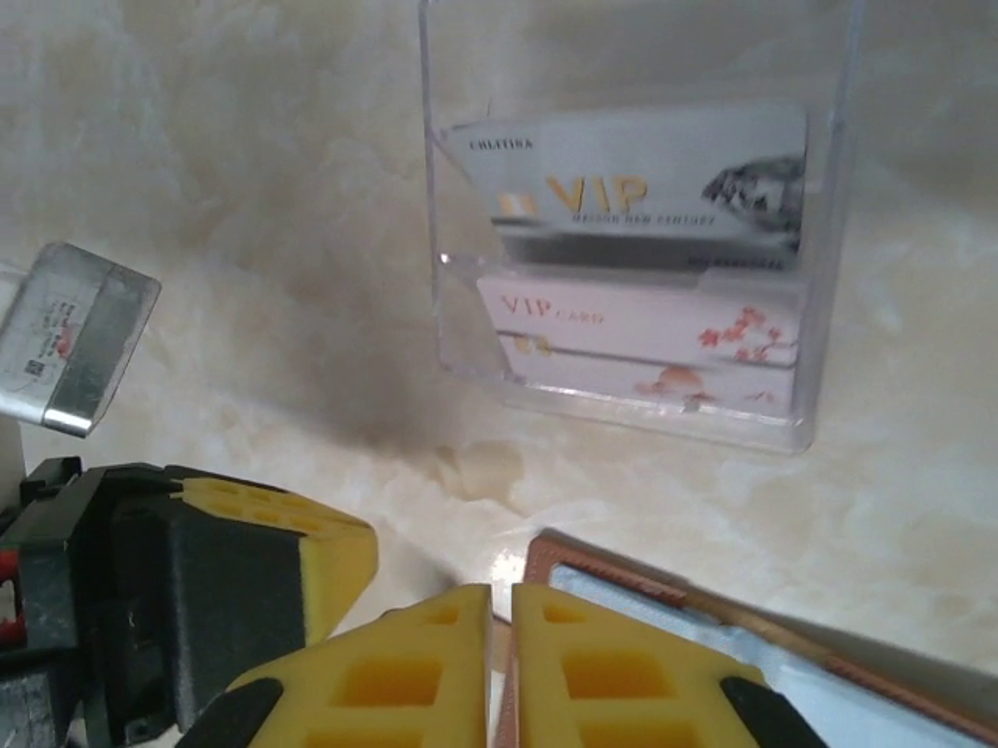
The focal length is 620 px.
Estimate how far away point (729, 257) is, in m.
0.17
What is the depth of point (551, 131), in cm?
14.9
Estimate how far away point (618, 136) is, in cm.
14.3
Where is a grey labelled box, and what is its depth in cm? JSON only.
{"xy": [78, 337], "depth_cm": 13.9}
